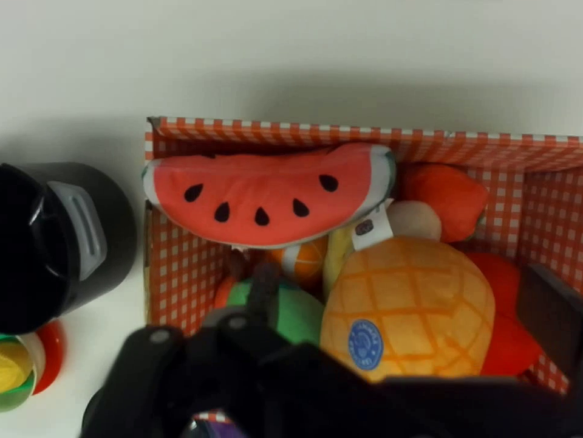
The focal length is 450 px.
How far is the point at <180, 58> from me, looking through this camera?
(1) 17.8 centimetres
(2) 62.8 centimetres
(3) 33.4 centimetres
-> 3
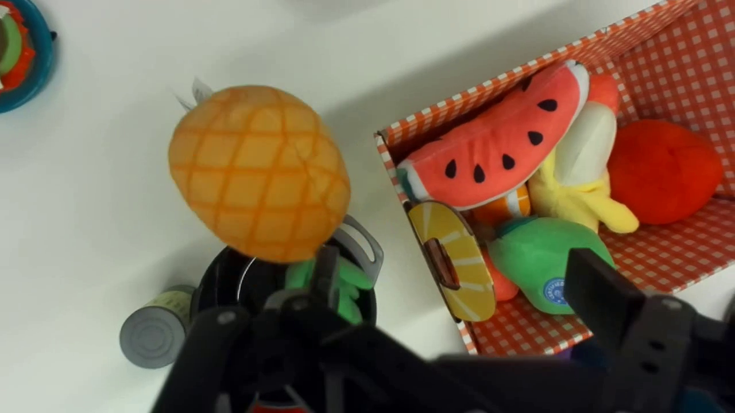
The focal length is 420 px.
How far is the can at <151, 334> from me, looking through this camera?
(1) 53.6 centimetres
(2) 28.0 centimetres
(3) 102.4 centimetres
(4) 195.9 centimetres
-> 2
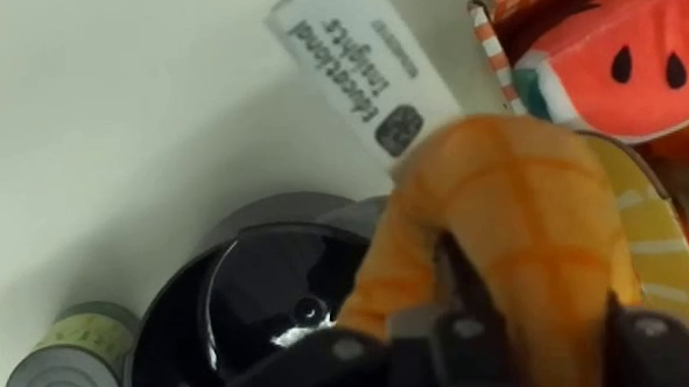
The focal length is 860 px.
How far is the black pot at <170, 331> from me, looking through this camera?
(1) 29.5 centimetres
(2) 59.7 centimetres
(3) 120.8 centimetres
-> 1
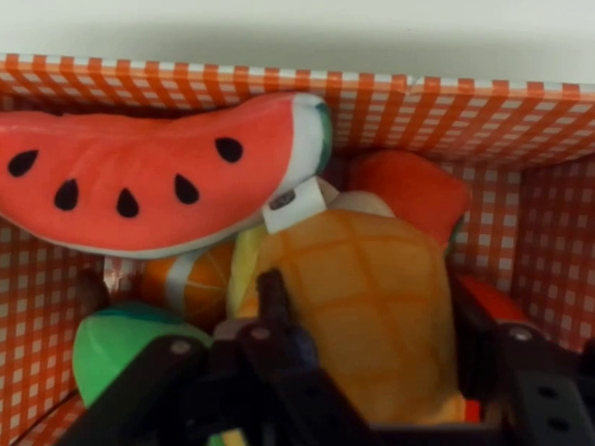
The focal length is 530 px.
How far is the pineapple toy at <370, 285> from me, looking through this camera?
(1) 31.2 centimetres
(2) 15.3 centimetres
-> 2
